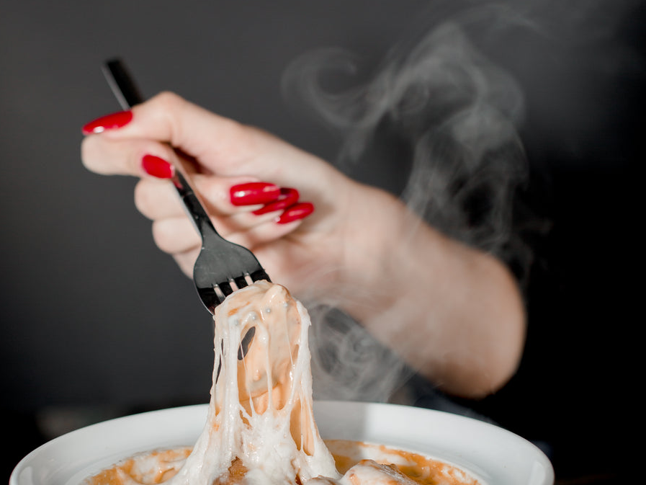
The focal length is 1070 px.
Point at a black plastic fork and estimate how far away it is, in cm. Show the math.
Location: (214, 248)
Opposite edges: (111, 60), (234, 290)
Apparent span = √((234 - 111)² + (290 - 60)²) = 261 px
Real span ≈ 12.1 cm
Distance = focal length × real span / apparent span = 1070 × 12.1 / 261 = 49.6 cm
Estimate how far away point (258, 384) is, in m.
0.440
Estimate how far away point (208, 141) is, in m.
0.603
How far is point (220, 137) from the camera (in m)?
0.604
